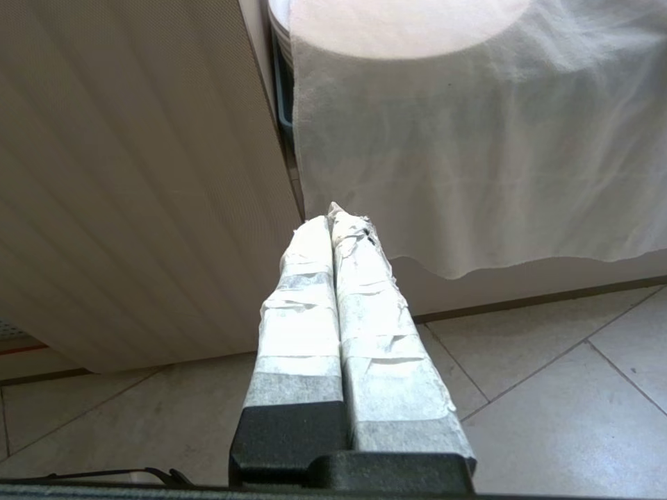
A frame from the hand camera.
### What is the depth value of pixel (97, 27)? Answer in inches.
10.5 inches

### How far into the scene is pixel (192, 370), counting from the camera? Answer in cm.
74.2 centimeters

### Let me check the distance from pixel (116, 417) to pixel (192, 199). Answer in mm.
504 millimeters

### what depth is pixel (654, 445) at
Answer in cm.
61.1 centimeters

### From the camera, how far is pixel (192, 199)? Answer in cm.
40.8 centimeters

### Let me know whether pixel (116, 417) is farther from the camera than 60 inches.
nope

